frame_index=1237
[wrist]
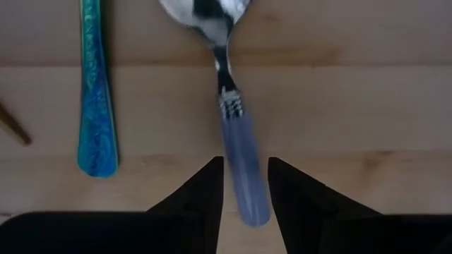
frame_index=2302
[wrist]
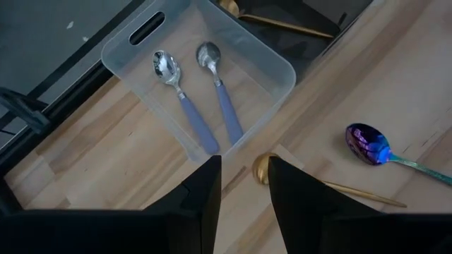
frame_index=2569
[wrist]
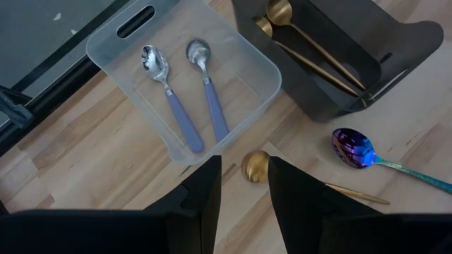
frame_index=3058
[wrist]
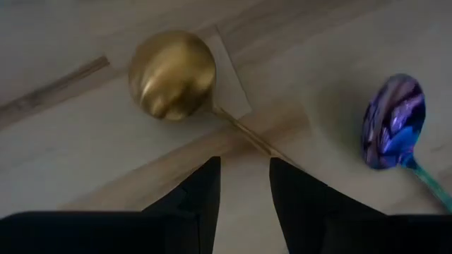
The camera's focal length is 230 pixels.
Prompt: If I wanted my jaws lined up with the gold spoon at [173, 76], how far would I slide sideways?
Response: Left 3.3 centimetres

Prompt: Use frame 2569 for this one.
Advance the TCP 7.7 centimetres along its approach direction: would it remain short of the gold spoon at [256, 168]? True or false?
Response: True

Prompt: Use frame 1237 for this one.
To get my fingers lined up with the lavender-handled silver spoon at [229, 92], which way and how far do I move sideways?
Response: Left 0.9 centimetres

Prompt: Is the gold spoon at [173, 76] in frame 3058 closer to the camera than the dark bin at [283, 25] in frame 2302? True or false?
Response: True

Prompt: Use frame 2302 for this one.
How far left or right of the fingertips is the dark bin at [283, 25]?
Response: Right 7.0 centimetres

